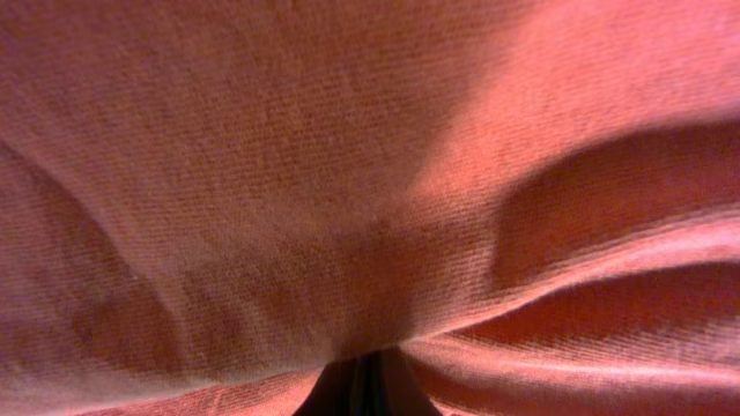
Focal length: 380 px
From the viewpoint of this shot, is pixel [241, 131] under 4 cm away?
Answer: No
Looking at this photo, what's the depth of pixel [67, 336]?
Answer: 8.0 cm
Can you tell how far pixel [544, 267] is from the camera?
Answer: 7.2 cm
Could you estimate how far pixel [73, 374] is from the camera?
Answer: 8.3 cm
